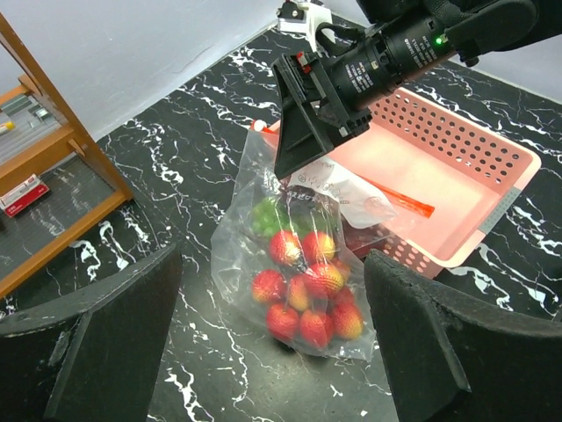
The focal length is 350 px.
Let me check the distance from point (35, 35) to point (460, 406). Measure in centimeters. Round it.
Roughly 65 centimeters.
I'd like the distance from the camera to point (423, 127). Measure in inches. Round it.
Roughly 20 inches.
